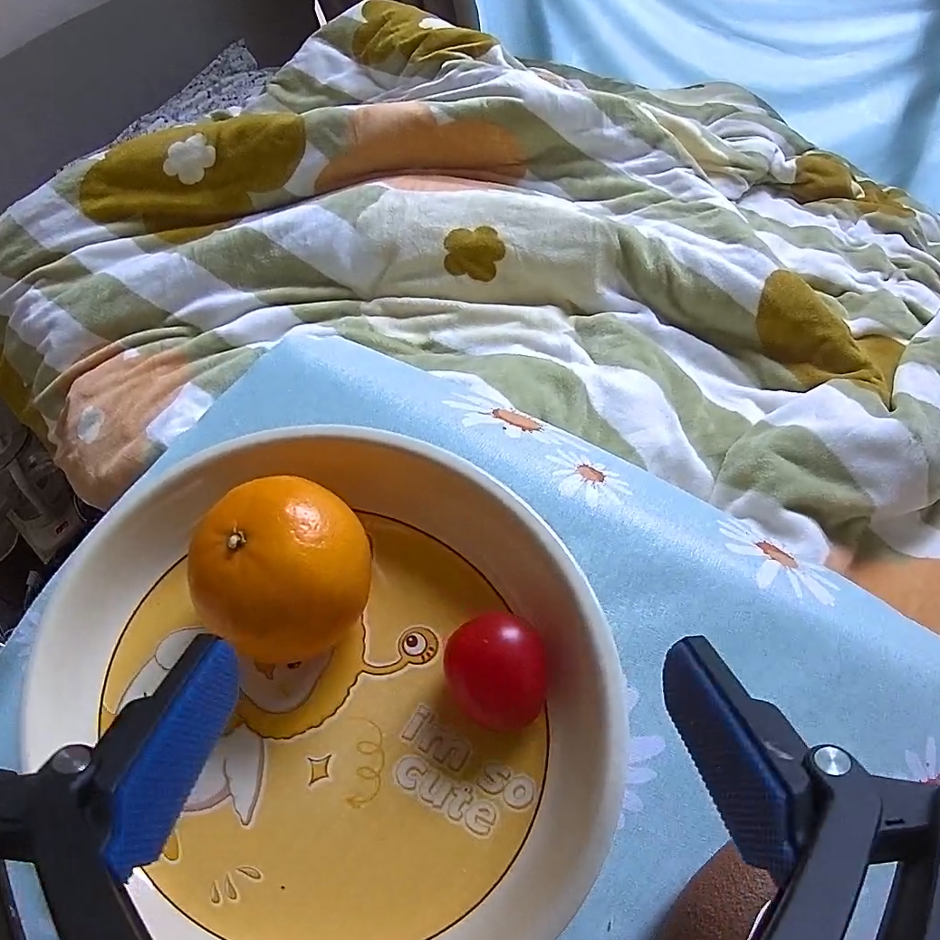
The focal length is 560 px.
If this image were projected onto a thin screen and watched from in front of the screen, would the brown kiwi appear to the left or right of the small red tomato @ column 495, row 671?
right
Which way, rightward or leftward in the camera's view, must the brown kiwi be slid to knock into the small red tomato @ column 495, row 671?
leftward
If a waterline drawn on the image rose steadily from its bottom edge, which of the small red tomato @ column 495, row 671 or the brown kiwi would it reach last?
the small red tomato
